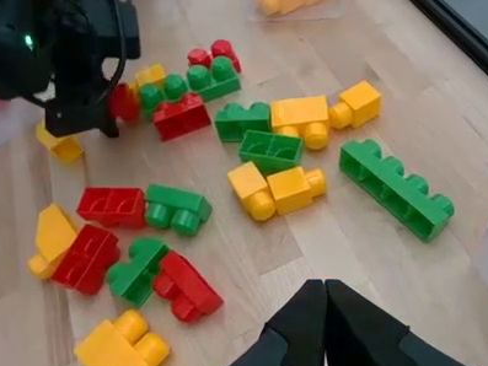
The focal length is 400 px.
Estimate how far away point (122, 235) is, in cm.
42.6
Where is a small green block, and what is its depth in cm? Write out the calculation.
Pixel: (129, 275)
Endpoints: (120, 296), (155, 238)
Apparent size = √((155 − 120)² + (296 − 238)²) = 68 px
True size ≈ 6.2 cm
Distance from the camera = focal length × true size / apparent size = 400 × 6.2 / 68 = 36.5 cm
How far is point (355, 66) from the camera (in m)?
0.51
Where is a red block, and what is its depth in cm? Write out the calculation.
Pixel: (181, 286)
Endpoints: (160, 265), (205, 315)
Apparent size = √((205 − 160)² + (315 − 265)²) = 67 px
True size ≈ 6.5 cm
Distance from the camera = focal length × true size / apparent size = 400 × 6.5 / 67 = 38.8 cm
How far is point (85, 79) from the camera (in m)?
0.39
